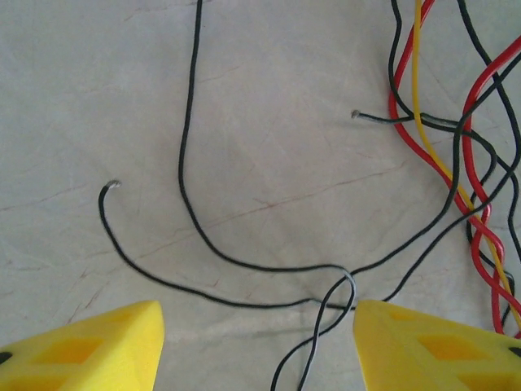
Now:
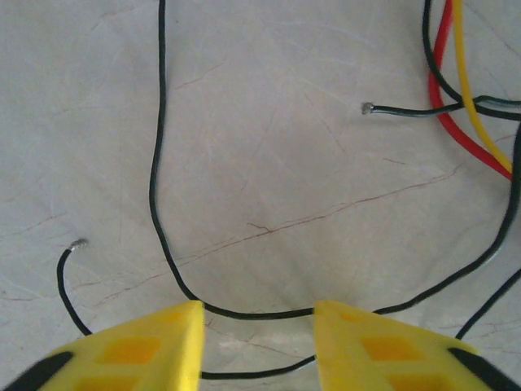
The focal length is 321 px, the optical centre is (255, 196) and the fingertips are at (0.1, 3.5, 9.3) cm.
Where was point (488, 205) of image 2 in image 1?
[422, 190]
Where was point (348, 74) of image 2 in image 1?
[335, 87]
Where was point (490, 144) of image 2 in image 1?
[428, 146]
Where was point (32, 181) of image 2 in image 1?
[51, 153]
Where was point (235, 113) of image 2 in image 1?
[249, 108]
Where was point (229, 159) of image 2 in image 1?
[241, 145]
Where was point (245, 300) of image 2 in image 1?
[248, 261]
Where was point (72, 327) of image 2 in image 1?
[83, 293]
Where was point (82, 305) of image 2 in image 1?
[95, 272]
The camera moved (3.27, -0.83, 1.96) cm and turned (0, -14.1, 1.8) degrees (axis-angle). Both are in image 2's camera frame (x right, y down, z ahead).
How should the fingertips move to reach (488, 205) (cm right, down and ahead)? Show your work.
In image 1: (422, 190)
Lens distortion: small
With the camera's turn undone = (422, 190) rotated by (0, 14.1, -1.8) degrees = (539, 181)
Parallax in x = 539 - 488 = 51 px
Pixels from centre = 539 - 255 = 284 px
Depth = (focal length * move right - pixels from centre * move ahead) / parallax = (321 * 3.27 - 284 * 1.96) / 51 = (1049.67 - 556.64) / 51 = 493.03 / 51 = 9.7 cm
Right of the camera = (x - centre x) * depth / focal length = (488 - 255) * 9.7 / 321 = 7.0 cm
Down from the camera = (y - centre y) * depth / focal length = (205 - 196) * 9.7 / 321 = 0.3 cm
From the fingertips = (right, down, depth) - fingertips = (7.0, 0.3, 9.7) - (0.1, 3.5, 9.3) = (6.9, -3.2, 0.4) cm
Between the fingers? no
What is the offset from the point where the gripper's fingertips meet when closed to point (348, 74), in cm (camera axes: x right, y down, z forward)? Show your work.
In image 1: (335, 87)
Lens distortion: small
With the camera's turn undone = (335, 87) rotated by (0, 14.1, -1.8) degrees = (422, 72)
Parallax in x = 422 - 348 = 74 px
Pixels from centre = 422 - 255 = 167 px
Depth = (focal length * move right - pixels from centre * move ahead) / parallax = (321 * 3.27 - 167 * 1.96) / 74 = (1049.67 - 327.32) / 74 = 722.35 / 74 = 9.8 cm
Right of the camera = (x - centre x) * depth / focal length = (348 - 255) * 9.8 / 321 = 2.8 cm
Down from the camera = (y - centre y) * depth / focal length = (74 - 196) * 9.8 / 321 = -3.7 cm
From the fingertips = (right, down, depth) - fingertips = (2.8, -3.7, 9.8) - (0.1, 3.5, 9.3) = (2.7, -7.2, 0.5) cm
Between the fingers? no
